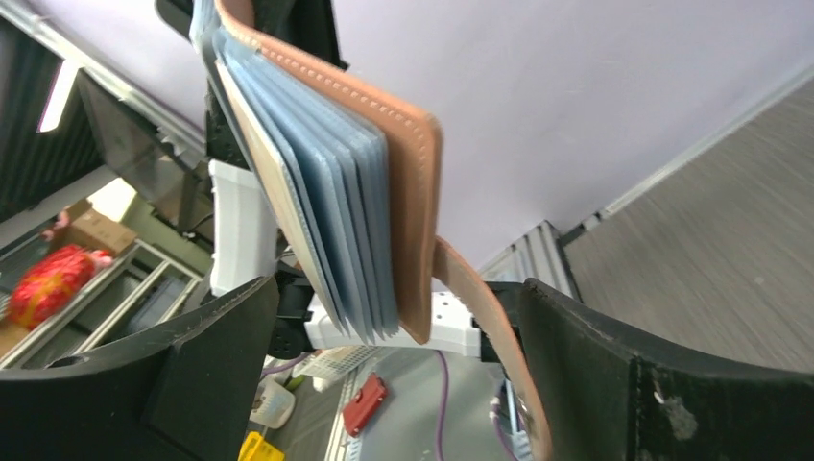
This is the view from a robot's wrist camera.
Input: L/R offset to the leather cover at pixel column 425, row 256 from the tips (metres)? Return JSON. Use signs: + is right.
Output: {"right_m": 0.009}
